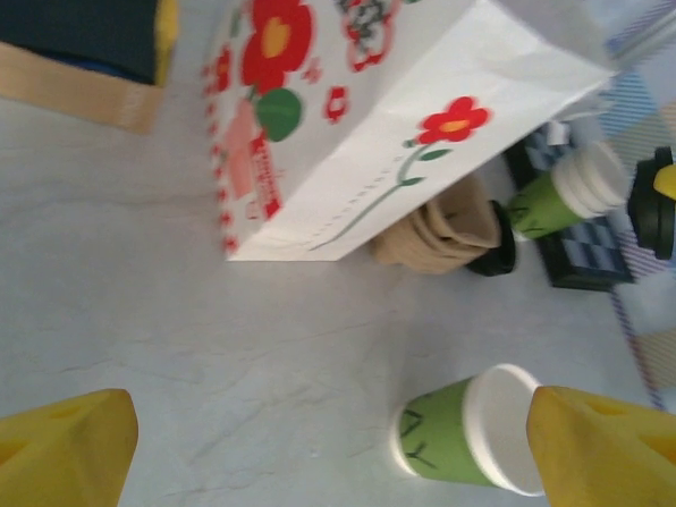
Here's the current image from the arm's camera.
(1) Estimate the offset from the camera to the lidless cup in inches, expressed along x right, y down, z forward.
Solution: (3.8, 5.1, 11.8)
